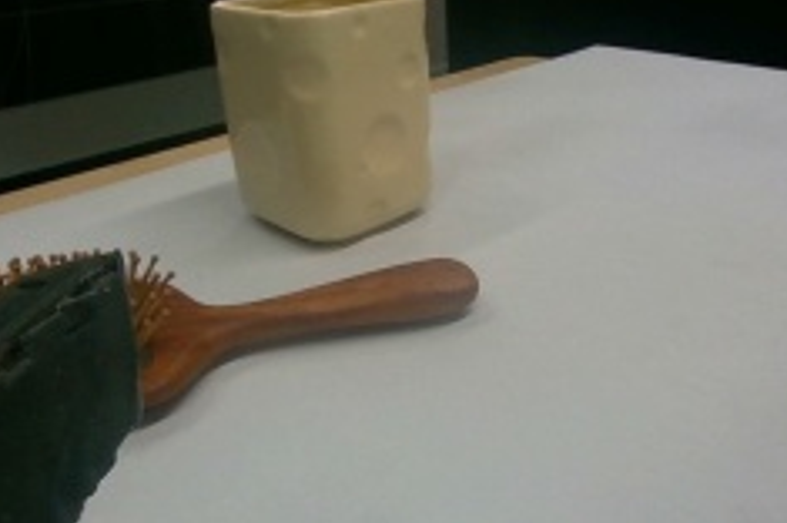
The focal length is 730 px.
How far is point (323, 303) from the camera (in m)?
0.277
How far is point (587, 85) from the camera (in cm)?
62.2
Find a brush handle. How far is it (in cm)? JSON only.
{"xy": [423, 289], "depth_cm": 28.3}
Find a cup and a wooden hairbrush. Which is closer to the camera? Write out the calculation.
Cup: pixel (319, 45), depth ~ 30.9 cm
Wooden hairbrush: pixel (192, 333), depth ~ 26.0 cm
Compare the depths: 26.0 < 30.9
Closer to the camera: wooden hairbrush
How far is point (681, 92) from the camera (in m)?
0.587
